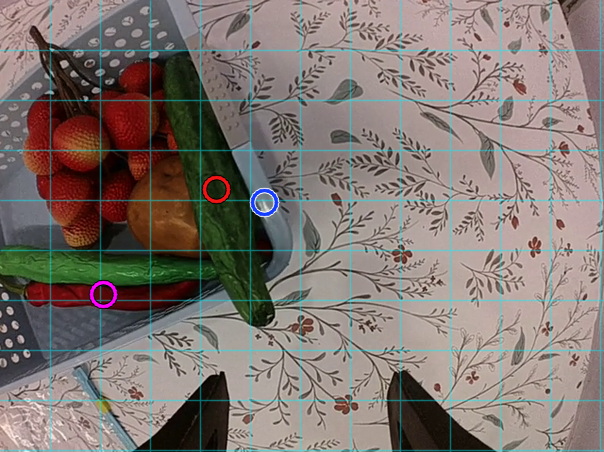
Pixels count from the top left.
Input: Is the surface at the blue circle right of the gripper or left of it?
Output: Left
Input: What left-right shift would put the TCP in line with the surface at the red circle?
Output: 4.1 centimeters to the left
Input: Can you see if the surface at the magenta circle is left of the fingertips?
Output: Yes
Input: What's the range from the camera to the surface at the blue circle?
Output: 15.0 centimeters
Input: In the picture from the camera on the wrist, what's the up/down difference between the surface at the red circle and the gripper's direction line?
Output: 4.0 centimeters up
